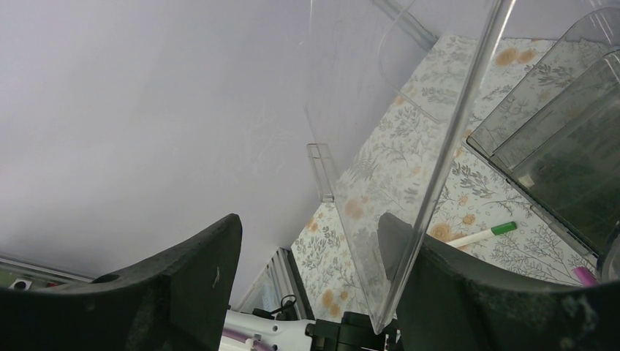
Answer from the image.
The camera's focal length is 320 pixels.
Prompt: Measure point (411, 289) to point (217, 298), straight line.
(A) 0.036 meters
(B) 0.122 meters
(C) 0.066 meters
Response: C

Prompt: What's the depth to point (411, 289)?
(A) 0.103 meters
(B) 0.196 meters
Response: A

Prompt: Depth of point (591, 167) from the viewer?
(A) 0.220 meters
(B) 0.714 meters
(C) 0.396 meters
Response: C

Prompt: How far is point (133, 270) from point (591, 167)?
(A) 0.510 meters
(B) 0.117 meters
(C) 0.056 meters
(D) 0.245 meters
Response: A

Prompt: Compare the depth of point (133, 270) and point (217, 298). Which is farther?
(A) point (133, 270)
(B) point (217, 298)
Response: B

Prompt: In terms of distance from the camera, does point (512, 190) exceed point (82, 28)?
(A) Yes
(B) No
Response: B

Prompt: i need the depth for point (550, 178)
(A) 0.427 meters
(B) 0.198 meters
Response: A

